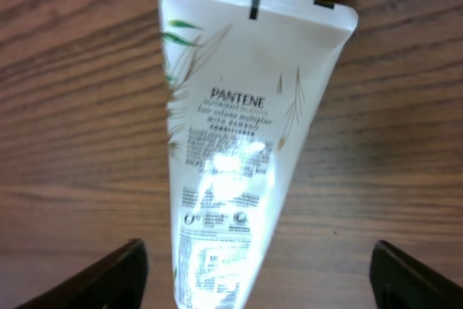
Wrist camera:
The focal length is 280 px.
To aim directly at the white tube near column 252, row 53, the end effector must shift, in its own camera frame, up.
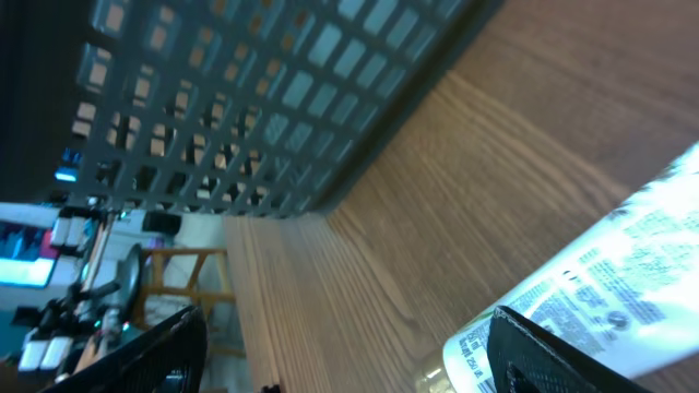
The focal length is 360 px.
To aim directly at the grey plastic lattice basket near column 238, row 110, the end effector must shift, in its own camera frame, up.
